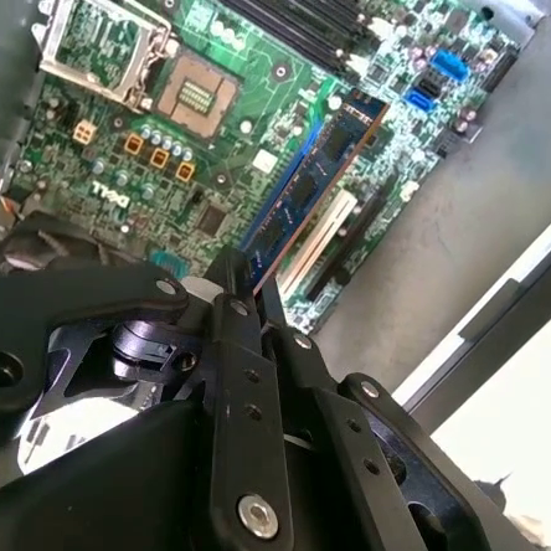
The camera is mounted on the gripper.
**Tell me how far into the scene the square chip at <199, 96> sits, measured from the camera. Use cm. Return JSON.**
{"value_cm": 30.3}

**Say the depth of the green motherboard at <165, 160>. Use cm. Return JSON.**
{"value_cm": 31.7}

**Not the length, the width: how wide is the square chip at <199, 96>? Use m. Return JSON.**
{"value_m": 0.040}

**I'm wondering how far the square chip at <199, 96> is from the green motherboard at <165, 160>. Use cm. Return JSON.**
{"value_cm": 4.5}

